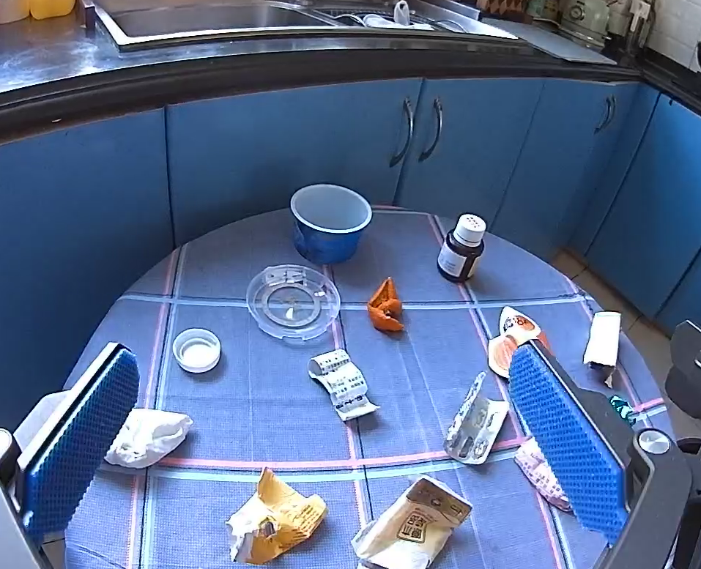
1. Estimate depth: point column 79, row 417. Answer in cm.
8 centimetres.
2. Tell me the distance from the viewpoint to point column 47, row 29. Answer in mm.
450 millimetres.
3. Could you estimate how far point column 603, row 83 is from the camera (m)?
0.94 metres.
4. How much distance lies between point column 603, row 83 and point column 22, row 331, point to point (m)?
1.30 metres.
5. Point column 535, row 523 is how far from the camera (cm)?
31 centimetres.
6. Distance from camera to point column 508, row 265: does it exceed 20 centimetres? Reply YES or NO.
YES.
